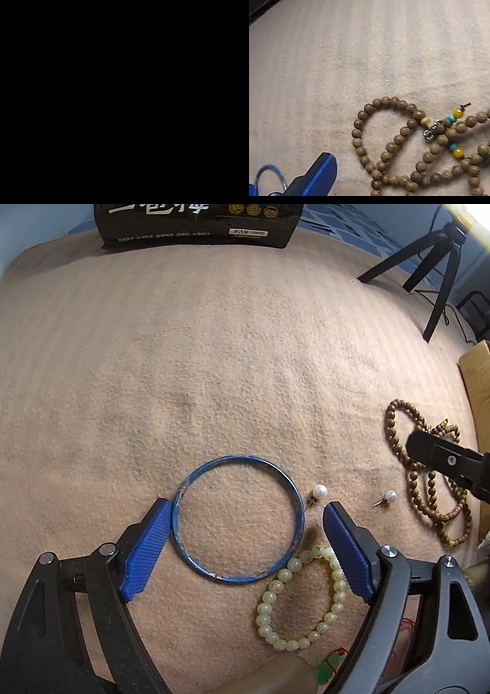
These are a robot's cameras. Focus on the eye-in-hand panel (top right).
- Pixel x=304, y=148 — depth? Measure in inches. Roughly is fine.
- 7 inches
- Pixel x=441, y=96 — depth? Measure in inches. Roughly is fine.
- 5 inches
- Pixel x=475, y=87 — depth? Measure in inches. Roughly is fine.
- 4 inches
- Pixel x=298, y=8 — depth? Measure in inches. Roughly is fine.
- 10 inches
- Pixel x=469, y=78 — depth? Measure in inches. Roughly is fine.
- 5 inches
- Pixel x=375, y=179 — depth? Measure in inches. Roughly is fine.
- 5 inches
